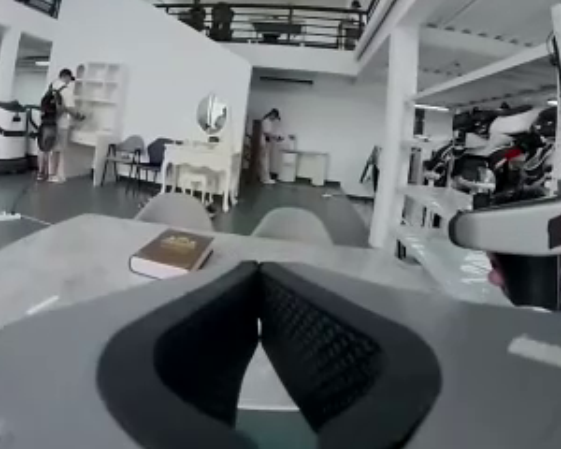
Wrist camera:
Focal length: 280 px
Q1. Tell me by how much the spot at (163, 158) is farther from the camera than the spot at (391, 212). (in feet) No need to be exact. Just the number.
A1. 3

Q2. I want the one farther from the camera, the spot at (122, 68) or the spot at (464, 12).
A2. spot at (122, 68)

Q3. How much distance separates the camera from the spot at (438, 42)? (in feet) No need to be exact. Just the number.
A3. 9

